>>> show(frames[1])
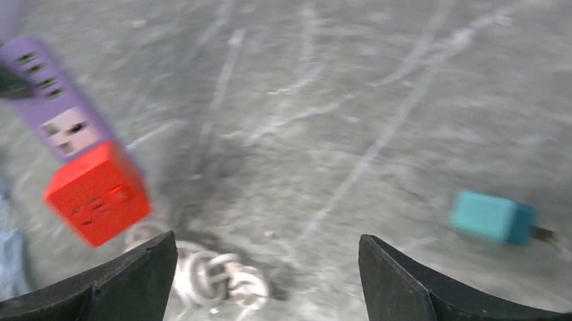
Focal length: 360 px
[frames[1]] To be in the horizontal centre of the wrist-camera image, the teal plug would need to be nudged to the left.
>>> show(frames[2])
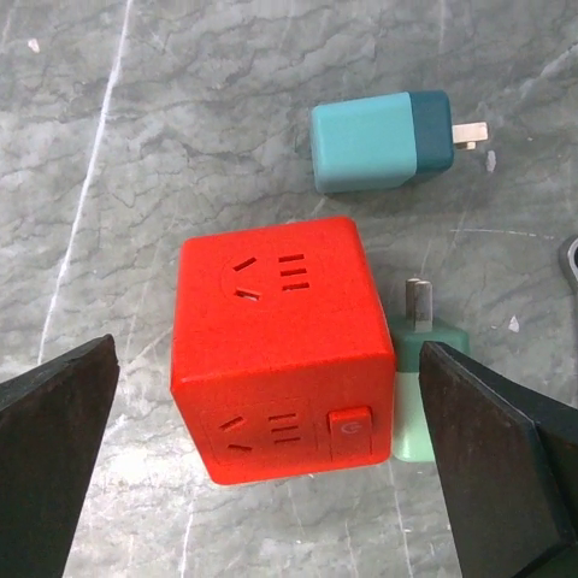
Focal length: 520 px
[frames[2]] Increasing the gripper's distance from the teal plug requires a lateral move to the left.
